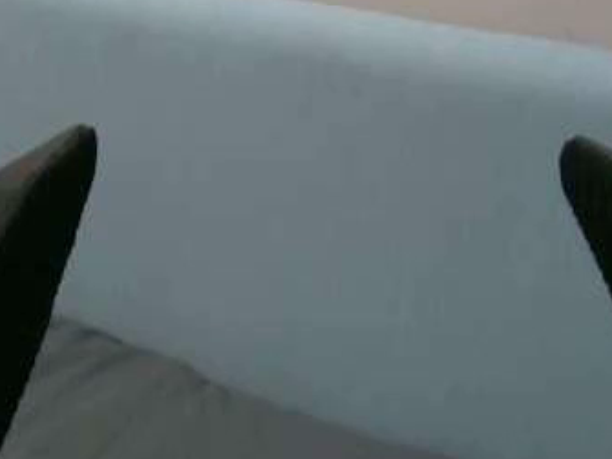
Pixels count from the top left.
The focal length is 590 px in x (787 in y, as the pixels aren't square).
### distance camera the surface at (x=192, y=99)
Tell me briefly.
It's about 28.0 in away.

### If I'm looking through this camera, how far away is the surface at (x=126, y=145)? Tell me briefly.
About 29.4 in from the camera.

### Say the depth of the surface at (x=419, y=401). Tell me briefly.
The camera is 29.1 in from the surface at (x=419, y=401).

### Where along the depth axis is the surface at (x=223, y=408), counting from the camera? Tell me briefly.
It's about 27.2 in away.

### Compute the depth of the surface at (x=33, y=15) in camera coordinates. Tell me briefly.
The surface at (x=33, y=15) sits about 28.9 in away.

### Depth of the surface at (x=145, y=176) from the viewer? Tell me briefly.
Close to 29.6 in.

